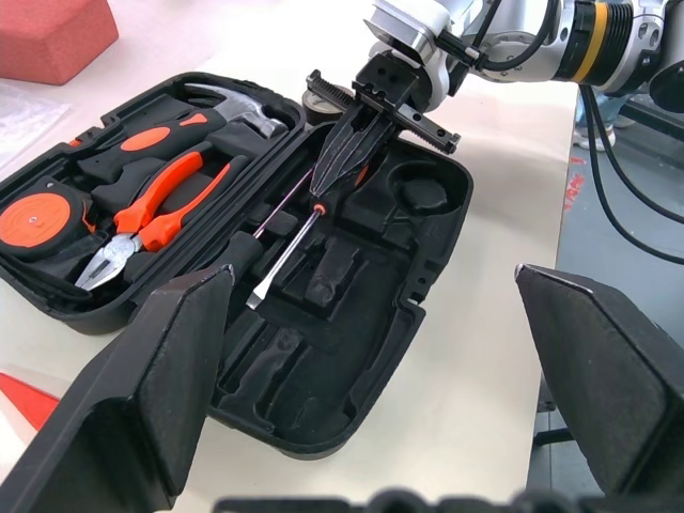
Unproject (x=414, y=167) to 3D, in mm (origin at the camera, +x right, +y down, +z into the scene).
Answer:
(55, -71, 324)

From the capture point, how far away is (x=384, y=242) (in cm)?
28.6

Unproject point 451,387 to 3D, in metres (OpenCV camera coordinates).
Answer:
(0.064, 0.074, 0.246)

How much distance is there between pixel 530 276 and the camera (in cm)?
9.8

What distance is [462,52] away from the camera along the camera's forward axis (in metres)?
0.248

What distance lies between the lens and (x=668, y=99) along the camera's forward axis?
11.47 inches

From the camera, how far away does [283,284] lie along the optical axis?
10.19 inches

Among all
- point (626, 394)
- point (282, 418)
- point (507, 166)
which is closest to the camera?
point (626, 394)

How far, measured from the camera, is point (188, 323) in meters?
0.074

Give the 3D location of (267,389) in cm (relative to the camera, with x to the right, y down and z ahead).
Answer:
(-3.8, 6.7, 21.8)

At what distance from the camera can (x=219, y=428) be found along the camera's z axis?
22.6cm

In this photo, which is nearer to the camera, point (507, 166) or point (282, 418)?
point (282, 418)

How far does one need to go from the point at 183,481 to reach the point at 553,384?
0.072m

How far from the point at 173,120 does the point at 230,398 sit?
0.777 ft

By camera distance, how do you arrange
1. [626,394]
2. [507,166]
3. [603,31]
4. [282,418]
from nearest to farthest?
[626,394], [282,418], [603,31], [507,166]

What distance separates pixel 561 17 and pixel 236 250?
0.261 metres

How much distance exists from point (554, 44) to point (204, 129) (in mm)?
260

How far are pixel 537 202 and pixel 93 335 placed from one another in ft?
1.090

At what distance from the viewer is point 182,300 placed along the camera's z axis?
0.074 meters

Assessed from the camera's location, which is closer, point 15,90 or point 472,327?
point 472,327

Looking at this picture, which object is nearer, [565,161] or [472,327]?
[472,327]

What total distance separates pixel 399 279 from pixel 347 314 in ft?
0.138

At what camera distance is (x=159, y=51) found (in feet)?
1.516
